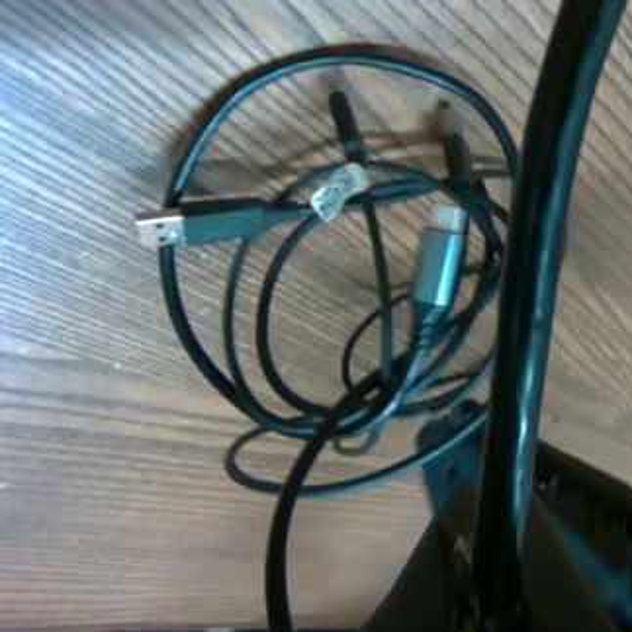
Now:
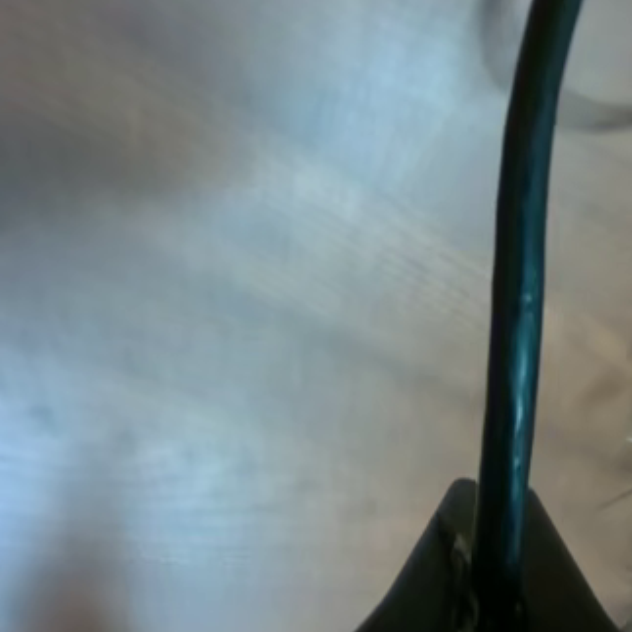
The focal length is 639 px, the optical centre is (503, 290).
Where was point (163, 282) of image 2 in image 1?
out of view
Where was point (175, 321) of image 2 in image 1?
out of view
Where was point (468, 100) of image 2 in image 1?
out of view
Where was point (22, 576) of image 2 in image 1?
out of view
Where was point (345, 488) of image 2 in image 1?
out of view
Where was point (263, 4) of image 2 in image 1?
out of view
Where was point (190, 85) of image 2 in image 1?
out of view
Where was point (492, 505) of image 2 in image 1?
on the gripper
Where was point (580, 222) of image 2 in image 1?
out of view
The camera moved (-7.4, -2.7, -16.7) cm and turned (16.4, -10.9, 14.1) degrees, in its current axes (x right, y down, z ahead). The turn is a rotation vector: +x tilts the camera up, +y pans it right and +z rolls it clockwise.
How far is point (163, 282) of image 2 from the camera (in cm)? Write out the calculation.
In image 1: out of view, so can't triangulate
Depth by eye ≈ 29.1 cm
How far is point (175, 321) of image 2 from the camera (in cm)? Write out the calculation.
In image 1: out of view, so can't triangulate
Depth by eye ≈ 29.9 cm
